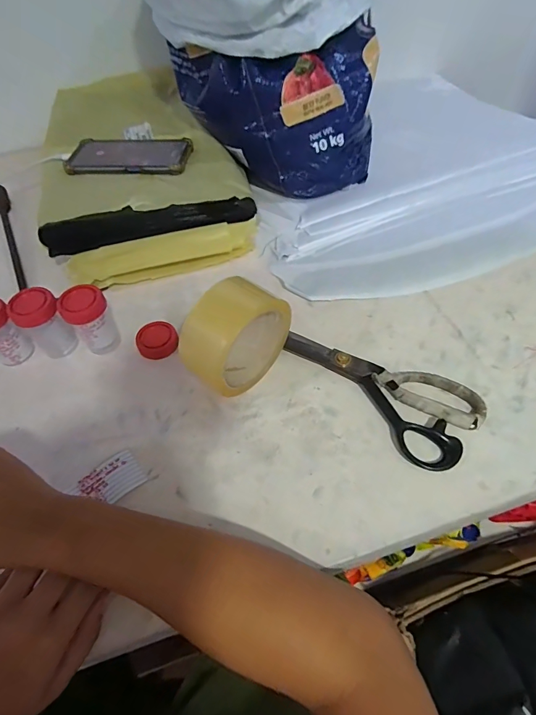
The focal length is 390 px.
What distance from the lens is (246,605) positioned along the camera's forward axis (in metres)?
0.241

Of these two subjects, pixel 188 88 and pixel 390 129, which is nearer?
pixel 188 88

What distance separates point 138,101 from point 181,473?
2.105ft

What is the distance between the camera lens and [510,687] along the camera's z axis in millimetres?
513

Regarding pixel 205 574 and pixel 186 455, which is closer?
pixel 205 574

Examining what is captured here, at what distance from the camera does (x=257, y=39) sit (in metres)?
0.429

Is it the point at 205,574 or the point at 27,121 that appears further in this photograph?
the point at 27,121

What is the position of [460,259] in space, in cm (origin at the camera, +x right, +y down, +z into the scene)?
(24.1, -12.3, 48.4)

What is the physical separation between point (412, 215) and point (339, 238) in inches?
4.35

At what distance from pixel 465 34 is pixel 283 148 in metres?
0.690

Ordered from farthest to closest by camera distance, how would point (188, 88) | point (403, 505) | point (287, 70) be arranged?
point (188, 88), point (287, 70), point (403, 505)

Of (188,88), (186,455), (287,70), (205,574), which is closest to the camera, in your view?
(205,574)

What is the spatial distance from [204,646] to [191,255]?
39.9 cm

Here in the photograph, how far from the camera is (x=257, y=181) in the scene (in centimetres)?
57.4

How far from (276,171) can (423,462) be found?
41.3cm

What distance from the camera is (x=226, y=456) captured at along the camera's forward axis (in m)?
0.345

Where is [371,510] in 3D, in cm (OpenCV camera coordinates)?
(8.4, 12.4, 31.4)

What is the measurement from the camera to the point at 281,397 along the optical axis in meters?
0.380

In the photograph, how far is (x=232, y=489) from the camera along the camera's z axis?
328 mm

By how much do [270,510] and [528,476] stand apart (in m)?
0.218

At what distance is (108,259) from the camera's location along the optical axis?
46.6cm

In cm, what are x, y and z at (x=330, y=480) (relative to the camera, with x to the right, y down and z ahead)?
(5.3, 10.4, 33.1)

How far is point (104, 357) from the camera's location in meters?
0.419
